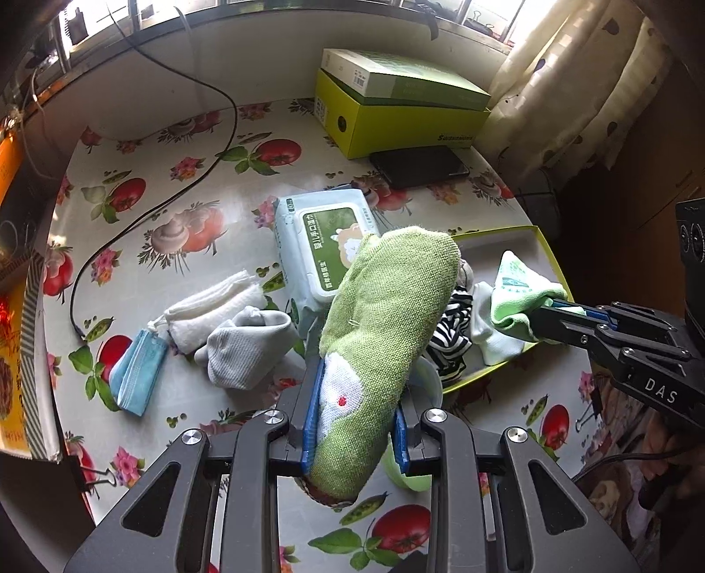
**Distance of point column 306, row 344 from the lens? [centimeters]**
approx. 22.6 cm

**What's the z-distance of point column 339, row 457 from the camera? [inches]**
approx. 3.1 in

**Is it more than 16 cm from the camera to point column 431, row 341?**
yep

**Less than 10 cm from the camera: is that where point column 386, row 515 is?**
nope

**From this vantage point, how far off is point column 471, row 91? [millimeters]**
approx. 302 mm

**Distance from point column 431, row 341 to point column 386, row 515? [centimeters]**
approx. 18.8 cm

